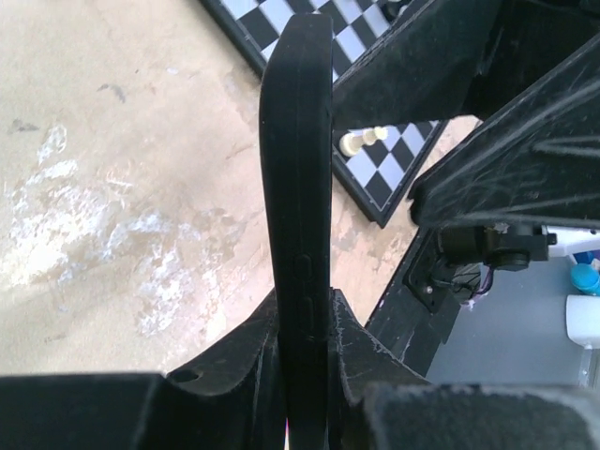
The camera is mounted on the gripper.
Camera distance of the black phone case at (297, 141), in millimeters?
69
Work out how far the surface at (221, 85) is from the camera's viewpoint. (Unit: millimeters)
391
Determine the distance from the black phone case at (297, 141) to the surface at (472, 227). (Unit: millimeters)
472
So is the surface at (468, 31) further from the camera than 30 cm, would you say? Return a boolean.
false
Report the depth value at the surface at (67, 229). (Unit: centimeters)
30.0
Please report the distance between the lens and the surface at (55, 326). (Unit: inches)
11.3
